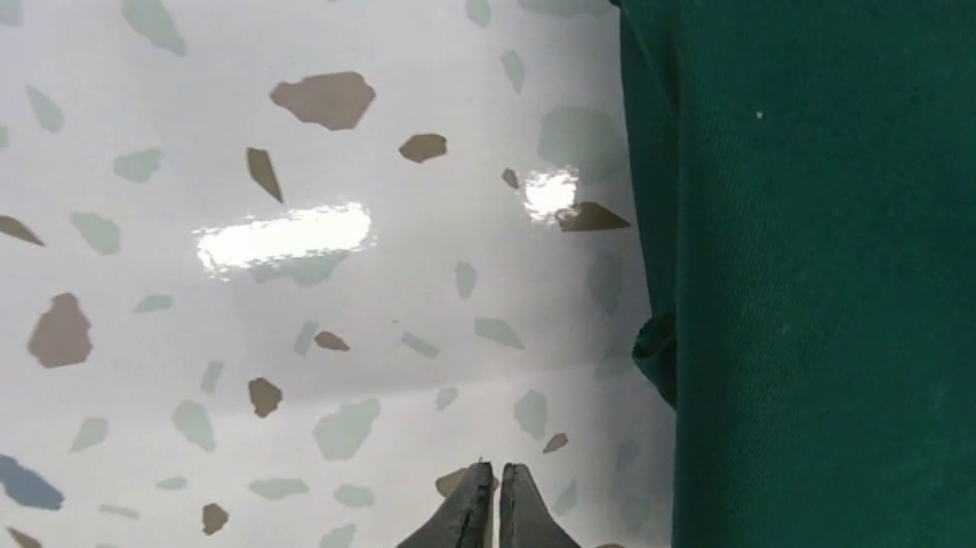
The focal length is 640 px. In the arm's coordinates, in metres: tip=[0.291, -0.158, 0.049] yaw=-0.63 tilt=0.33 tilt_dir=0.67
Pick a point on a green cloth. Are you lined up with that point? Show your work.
Green cloth: pixel (840, 125)
Spot straight below the gripper: (493, 389)
Gap right in the image ≈ 0.058 m
Gap up in the image ≈ 0.078 m
Image right, in the arm's axes = (cos(yaw), sin(yaw)) = (cos(-0.63), sin(-0.63)) = (0.808, -0.589)
Image up, in the arm's axes = (-sin(yaw), cos(yaw)) = (0.589, 0.808)
Move = gap right × image right + gap up × image up = 0.058 × (0.808, -0.589) + 0.078 × (0.589, 0.808) = (0.093, 0.029) m
New position = tip + move = (0.291, -0.158) + (0.093, 0.029) = (0.384, -0.129) m
Distance to move = √(0.093² + 0.029²) = 0.097 m
Lined up (within 0.02 m)? 0.097 ≥ 0.02, so no
